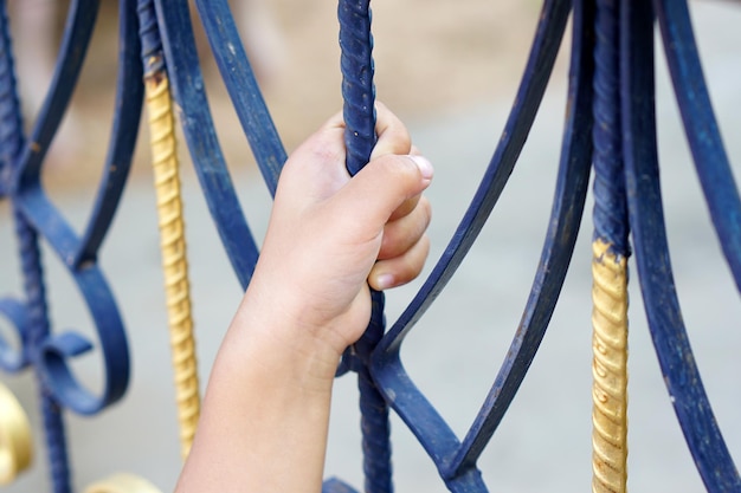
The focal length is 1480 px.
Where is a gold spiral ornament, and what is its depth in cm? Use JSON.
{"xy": [173, 255], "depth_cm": 73.3}
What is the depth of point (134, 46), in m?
0.707
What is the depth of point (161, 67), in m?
0.692
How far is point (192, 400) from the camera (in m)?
0.765
